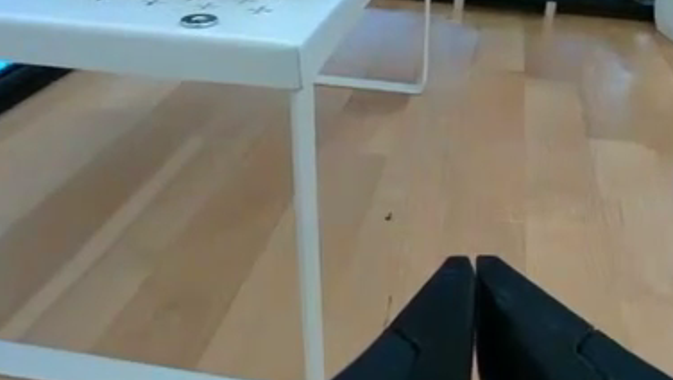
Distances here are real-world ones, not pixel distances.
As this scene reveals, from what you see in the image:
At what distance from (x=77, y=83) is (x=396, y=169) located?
0.29 m

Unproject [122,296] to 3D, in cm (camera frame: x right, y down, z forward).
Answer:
(-10.5, 5.3, 30.7)

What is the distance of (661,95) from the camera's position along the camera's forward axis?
0.48m

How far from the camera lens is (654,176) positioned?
0.38 meters

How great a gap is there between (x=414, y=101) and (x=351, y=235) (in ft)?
0.59

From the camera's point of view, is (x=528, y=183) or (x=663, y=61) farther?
(x=663, y=61)

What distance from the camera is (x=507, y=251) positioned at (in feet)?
1.05

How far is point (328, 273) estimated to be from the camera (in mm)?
313

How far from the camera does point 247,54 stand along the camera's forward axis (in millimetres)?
153

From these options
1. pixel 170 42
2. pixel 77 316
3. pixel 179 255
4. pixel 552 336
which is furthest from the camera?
pixel 179 255

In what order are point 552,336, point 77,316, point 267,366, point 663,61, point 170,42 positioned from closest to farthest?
point 552,336 → point 170,42 → point 267,366 → point 77,316 → point 663,61

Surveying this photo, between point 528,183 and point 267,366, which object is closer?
point 267,366

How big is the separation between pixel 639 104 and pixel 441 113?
0.577 feet

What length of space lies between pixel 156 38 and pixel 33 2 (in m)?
0.05

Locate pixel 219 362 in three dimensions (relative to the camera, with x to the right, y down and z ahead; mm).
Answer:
(-51, 77, 269)

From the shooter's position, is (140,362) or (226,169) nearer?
(140,362)

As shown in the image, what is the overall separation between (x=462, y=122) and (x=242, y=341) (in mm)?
251

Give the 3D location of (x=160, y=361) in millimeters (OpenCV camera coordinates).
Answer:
(-77, 76, 272)

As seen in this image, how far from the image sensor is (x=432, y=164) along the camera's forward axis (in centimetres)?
39.7

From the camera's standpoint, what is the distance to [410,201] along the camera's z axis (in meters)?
0.36

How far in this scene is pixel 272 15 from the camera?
168mm

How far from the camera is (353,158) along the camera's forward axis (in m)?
0.41

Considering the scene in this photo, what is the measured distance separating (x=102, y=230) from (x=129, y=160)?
76 mm
